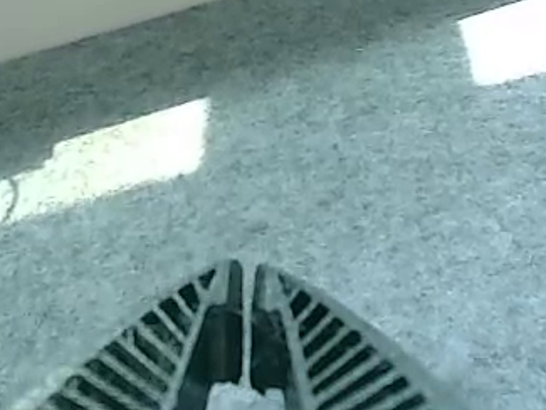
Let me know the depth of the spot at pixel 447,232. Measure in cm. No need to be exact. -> 28 cm, roughly.
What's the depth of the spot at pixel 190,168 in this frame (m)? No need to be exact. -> Looks like 0.34 m.
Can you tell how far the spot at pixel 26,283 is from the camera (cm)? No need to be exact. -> 30 cm, roughly.
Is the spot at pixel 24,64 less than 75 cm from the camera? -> Yes
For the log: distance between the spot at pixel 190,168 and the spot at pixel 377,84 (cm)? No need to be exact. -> Looks like 10 cm.
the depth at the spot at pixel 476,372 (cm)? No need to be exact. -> Depth: 24 cm.
